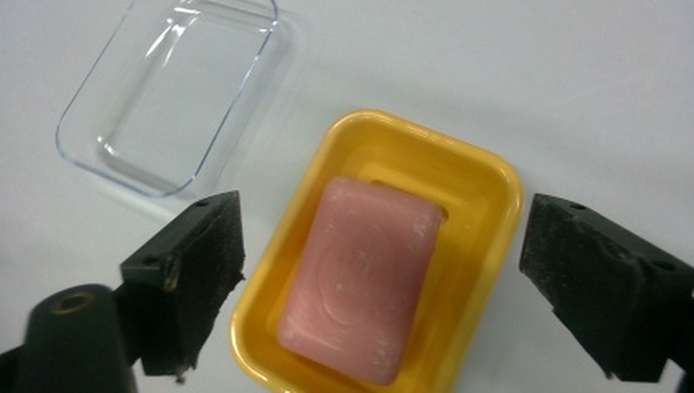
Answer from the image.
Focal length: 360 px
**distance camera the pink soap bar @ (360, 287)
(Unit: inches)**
5.6 inches

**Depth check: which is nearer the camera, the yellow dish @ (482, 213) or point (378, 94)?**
the yellow dish @ (482, 213)

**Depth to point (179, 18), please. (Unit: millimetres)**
242 millimetres

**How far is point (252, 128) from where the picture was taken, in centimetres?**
21.4 centimetres

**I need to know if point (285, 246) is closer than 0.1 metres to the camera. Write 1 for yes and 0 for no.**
0

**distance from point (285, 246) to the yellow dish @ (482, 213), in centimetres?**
9.1 centimetres

